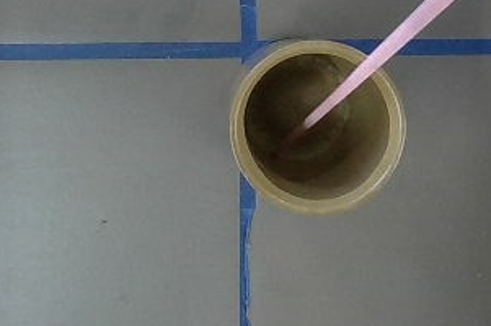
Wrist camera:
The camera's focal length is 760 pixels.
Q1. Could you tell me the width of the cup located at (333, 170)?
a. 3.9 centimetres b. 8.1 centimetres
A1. b

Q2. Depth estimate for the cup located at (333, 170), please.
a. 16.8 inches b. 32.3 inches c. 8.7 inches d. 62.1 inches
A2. a

